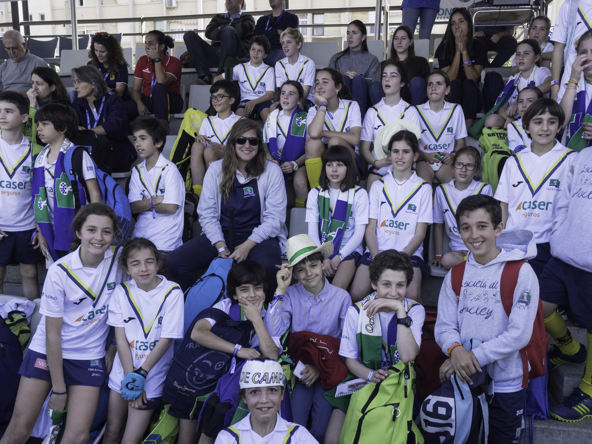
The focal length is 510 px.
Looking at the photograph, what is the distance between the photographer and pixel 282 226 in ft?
11.8

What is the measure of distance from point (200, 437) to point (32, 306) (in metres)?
1.43

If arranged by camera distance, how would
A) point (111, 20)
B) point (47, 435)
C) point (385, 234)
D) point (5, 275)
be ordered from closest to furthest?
point (47, 435), point (385, 234), point (5, 275), point (111, 20)

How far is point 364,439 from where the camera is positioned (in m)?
2.17

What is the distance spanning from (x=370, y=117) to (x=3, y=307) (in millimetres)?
2980

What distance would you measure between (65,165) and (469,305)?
8.58ft

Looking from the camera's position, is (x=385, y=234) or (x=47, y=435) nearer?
(x=47, y=435)

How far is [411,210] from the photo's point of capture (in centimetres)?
329

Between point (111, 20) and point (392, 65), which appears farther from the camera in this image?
point (111, 20)

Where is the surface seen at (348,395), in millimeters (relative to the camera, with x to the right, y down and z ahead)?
(256, 844, 2440)

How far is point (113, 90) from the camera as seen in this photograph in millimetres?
5280

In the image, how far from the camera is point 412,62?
497 centimetres

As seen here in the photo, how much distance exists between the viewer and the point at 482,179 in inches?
149

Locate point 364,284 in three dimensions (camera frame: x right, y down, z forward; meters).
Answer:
(0.43, 0.39, 3.13)

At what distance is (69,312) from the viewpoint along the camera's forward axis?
8.88 feet

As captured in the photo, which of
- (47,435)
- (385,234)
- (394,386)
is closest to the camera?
(394,386)

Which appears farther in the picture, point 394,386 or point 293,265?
point 293,265

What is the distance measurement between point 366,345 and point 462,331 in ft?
1.50

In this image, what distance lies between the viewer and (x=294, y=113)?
4278 millimetres

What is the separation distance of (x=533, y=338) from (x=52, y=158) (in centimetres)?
306

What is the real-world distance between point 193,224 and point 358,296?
5.44 feet

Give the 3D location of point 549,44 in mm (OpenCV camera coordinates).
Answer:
(2649, -1858, 5172)

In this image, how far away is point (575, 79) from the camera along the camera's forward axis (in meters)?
3.20
